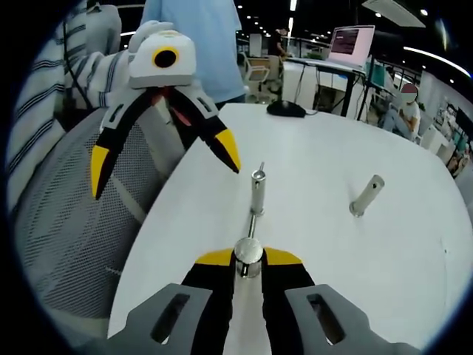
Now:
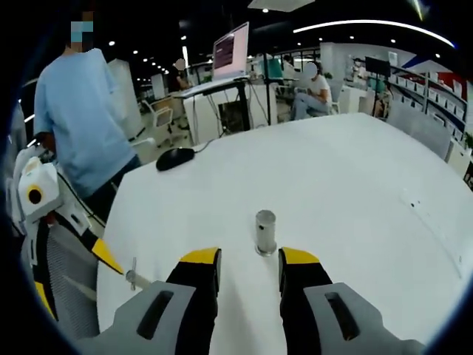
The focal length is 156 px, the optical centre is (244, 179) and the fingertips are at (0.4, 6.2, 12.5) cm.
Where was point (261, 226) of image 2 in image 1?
[374, 184]
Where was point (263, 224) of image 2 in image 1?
[377, 183]
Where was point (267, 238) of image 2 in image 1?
[368, 199]
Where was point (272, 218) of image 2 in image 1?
[381, 183]
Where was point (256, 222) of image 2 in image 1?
[372, 180]
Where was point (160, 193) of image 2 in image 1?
[270, 131]
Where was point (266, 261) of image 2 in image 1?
[355, 222]
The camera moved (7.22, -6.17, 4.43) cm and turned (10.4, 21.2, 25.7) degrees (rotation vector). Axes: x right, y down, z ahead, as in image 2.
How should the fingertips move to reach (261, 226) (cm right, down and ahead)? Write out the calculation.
In image 1: (374, 184)
Lens distortion: too large to triangulate
Depth ≈ 14.0 cm
Right of the camera = (x - centre x) × depth / focal length = (261 - 244) × 14.0 / 156 = 1.5 cm
Down from the camera = (y - centre y) × depth / focal length = (226 - 179) × 14.0 / 156 = 4.2 cm
From the fingertips = (right, down, depth) - fingertips = (1.5, 4.2, 14.0) - (0.4, 6.2, 12.5) = (1.1, -2.0, 1.5) cm
Between the fingers? no
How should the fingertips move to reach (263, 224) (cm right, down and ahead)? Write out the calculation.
In image 1: (377, 183)
Lens distortion: too large to triangulate
Depth ≈ 13.8 cm
Right of the camera = (x - centre x) × depth / focal length = (263 - 244) × 13.8 / 156 = 1.7 cm
Down from the camera = (y - centre y) × depth / focal length = (224 - 179) × 13.8 / 156 = 4.0 cm
From the fingertips = (right, down, depth) - fingertips = (1.7, 4.0, 13.8) - (0.4, 6.2, 12.5) = (1.3, -2.2, 1.3) cm
Between the fingers? no
